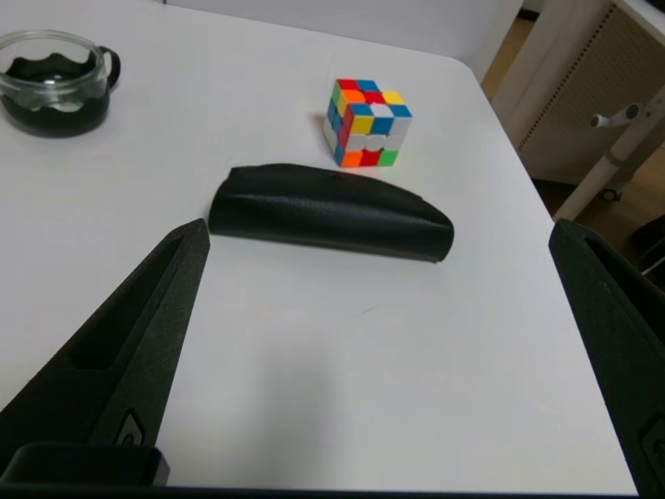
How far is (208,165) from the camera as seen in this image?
15.02 inches

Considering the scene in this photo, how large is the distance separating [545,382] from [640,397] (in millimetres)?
259

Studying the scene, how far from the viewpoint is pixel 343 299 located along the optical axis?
12.86 inches

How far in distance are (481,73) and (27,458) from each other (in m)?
0.698

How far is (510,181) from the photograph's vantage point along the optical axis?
0.466 m

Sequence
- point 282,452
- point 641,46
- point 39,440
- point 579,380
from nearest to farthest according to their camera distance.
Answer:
point 39,440 → point 282,452 → point 579,380 → point 641,46

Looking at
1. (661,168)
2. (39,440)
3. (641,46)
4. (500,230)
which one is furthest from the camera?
(661,168)

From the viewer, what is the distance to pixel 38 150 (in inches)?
13.81

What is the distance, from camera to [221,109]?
1.424ft

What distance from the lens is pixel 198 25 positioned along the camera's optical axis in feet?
1.731

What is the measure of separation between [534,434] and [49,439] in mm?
295

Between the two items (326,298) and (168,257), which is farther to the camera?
(326,298)

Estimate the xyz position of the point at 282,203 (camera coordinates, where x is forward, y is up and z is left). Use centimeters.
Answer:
(32.0, 3.2, 3.5)

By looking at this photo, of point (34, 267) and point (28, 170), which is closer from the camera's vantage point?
point (34, 267)

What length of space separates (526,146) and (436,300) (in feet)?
3.910

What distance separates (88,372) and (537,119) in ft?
4.680

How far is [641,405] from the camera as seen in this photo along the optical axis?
0.275 ft

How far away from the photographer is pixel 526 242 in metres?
0.411

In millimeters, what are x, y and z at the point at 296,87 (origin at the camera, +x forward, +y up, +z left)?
(486, 173, 38)

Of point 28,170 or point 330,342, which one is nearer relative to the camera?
point 330,342

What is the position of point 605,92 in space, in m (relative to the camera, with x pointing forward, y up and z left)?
(1.234, 0.435, -0.758)

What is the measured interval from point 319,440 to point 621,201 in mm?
1745

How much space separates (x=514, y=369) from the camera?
0.318 m
